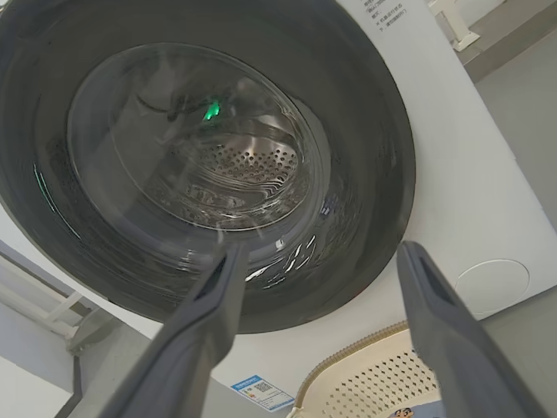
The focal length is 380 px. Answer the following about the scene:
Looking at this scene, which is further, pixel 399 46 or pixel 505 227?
pixel 505 227

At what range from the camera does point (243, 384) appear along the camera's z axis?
672 millimetres

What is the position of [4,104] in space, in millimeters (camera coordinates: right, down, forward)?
(-267, -102, 381)

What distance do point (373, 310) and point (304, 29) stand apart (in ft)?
1.286

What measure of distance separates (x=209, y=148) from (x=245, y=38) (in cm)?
17.3

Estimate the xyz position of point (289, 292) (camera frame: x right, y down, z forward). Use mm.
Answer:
(13, 102, 477)

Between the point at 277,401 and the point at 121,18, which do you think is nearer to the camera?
the point at 121,18

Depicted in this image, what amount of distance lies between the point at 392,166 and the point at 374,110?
6.1 cm

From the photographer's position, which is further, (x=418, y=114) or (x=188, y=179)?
(x=188, y=179)

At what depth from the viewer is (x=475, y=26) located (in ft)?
3.365

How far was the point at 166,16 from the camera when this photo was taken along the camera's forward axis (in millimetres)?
317

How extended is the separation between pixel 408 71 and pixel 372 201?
0.428 feet

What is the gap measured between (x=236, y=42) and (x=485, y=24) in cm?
99.1

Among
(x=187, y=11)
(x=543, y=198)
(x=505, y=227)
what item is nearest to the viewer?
(x=187, y=11)

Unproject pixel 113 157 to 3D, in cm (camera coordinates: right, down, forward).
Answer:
(-19.5, -6.2, 46.3)

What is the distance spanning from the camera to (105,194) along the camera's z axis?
0.478 meters

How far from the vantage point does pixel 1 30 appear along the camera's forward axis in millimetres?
341

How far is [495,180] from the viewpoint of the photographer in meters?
0.396

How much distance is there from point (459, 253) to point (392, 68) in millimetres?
255

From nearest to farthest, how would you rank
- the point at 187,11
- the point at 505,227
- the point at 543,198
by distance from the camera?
the point at 187,11, the point at 505,227, the point at 543,198

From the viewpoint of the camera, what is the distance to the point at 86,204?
0.473 meters

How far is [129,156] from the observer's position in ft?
1.533

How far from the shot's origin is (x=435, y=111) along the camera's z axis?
0.357m
